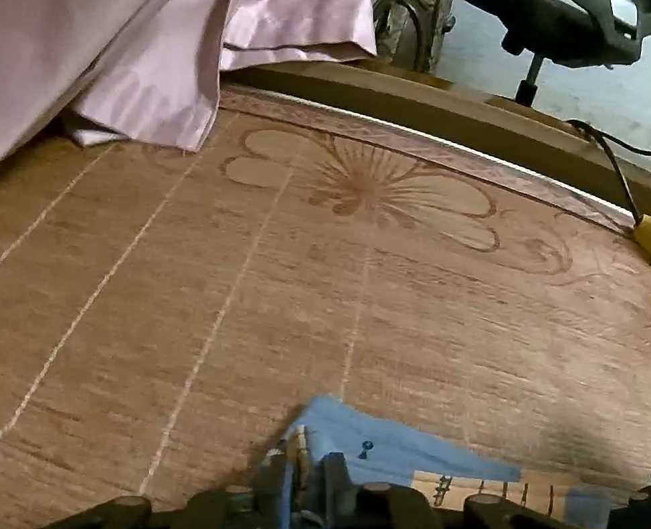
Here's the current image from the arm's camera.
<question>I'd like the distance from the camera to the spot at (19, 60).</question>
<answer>Approx. 24.4 centimeters</answer>
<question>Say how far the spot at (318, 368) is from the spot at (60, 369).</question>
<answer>Approx. 11.6 centimeters</answer>
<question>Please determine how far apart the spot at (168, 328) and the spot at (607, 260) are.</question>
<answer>Approx. 32.2 centimeters</answer>
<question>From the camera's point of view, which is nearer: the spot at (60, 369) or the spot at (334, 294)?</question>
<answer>The spot at (60, 369)</answer>
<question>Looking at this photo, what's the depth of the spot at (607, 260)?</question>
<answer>Approx. 35.0 centimeters</answer>
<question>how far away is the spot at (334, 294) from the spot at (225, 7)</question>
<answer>Approx. 26.5 centimeters</answer>
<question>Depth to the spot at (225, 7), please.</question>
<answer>Approx. 36.6 centimeters</answer>
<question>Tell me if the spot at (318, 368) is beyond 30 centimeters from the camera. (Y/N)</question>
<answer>N</answer>
